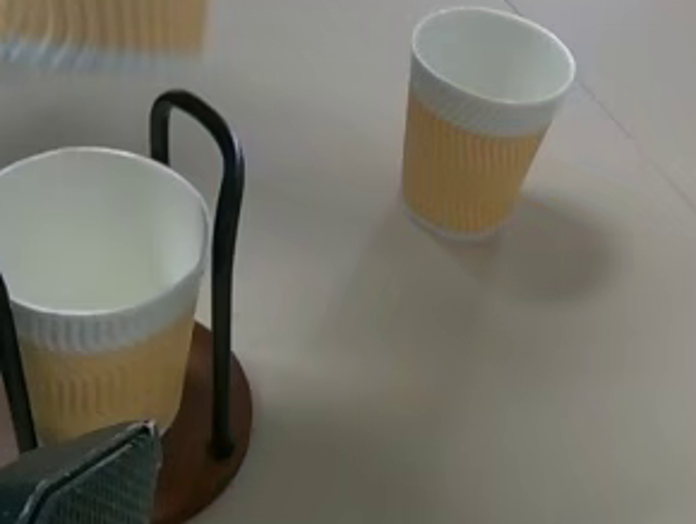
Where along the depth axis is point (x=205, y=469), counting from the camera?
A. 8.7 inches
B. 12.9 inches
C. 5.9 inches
B
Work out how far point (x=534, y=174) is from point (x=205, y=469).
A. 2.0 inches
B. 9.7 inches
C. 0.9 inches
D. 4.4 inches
B
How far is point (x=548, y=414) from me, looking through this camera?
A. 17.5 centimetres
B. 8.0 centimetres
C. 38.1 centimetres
C
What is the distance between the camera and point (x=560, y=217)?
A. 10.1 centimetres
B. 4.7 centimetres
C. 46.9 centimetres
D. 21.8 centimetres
C
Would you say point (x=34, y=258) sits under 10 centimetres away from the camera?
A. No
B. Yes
A
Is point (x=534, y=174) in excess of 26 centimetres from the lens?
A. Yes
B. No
A
